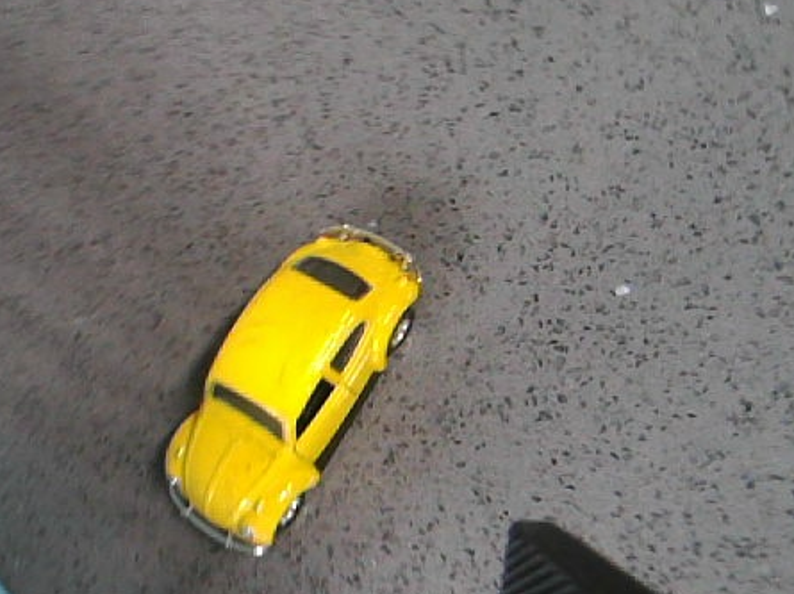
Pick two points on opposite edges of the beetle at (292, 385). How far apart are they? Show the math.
Actual span ~ 4.8 cm
Endpoints: (222, 343), (349, 420)
Span in pixels = sqrt((349 - 222)**2 + (420 - 343)**2) = 149 px
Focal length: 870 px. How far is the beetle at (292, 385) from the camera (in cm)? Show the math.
Depth = focal length * actual span / span in pixels = 870 * 4.8 / 149 = 28.0 cm
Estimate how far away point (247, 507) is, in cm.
27.4
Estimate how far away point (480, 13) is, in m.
0.32
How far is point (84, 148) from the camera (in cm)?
36.2
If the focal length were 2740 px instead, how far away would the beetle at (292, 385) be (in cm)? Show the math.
Depth = focal length * actual span / span in pixels = 2740 * 4.8 / 149 = 88.3 cm
